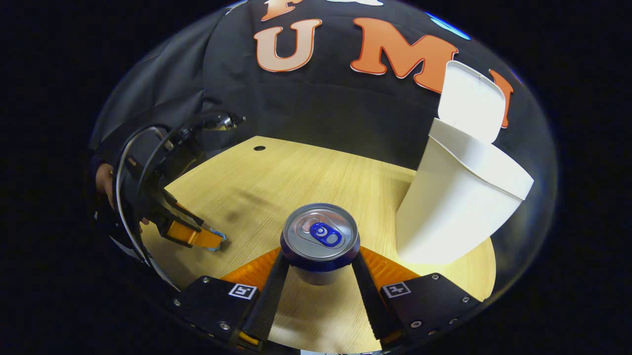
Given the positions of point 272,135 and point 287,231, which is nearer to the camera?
point 287,231

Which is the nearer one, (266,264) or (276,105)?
(266,264)

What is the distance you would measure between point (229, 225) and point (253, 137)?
0.462 meters

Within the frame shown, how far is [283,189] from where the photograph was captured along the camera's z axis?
0.365m

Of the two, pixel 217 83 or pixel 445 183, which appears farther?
pixel 217 83

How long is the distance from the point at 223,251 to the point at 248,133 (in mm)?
529

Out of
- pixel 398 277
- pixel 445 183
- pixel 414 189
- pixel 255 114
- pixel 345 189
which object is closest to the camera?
pixel 398 277

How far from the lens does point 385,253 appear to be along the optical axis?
234 mm

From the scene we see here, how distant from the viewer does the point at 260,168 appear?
429 millimetres

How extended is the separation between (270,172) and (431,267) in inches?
18.06

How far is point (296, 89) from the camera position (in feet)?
1.561

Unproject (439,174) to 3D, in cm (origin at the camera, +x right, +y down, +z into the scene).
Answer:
(16.7, -1.1, 16.7)

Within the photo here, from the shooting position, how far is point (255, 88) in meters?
0.461

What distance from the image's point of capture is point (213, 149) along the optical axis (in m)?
0.592

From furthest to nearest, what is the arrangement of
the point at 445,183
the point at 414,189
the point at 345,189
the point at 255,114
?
1. the point at 255,114
2. the point at 345,189
3. the point at 414,189
4. the point at 445,183

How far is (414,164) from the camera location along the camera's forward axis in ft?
1.681

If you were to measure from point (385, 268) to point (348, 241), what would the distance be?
4.0 cm

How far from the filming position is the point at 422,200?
205 millimetres

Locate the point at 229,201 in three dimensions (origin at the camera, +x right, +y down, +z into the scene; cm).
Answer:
(-19.2, 4.9, 30.7)

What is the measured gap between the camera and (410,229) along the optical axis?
217 millimetres

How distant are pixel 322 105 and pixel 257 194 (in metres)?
0.400

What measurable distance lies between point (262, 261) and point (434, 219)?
0.206 m

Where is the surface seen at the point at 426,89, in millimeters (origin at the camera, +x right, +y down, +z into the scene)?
(342, -325, 317)
